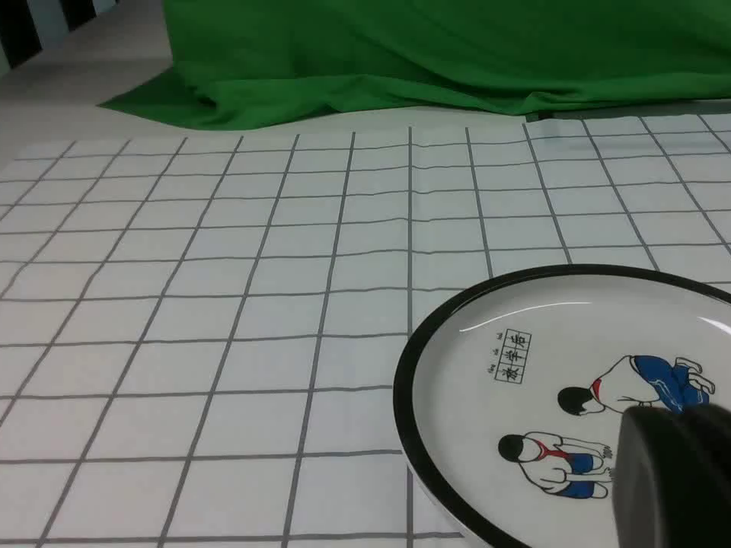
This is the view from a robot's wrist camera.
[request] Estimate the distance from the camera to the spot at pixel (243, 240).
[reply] 0.454 meters
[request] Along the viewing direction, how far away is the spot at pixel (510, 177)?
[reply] 0.501 meters
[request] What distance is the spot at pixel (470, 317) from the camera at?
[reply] 0.343 meters
